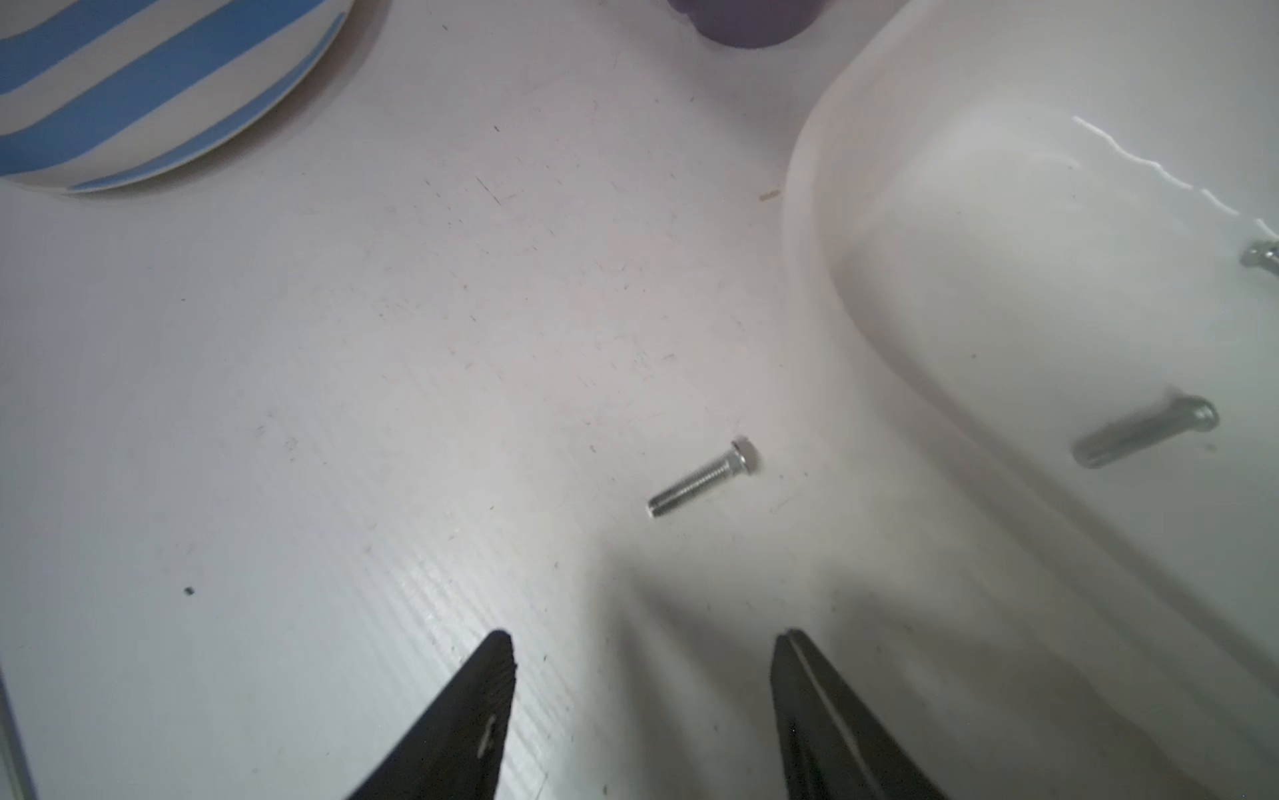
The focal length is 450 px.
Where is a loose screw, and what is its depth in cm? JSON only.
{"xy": [704, 478], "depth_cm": 13.5}
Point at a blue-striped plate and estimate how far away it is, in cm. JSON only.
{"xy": [138, 85], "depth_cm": 19.6}
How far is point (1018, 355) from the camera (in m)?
0.134
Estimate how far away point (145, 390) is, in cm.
16.2
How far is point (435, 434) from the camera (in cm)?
14.7
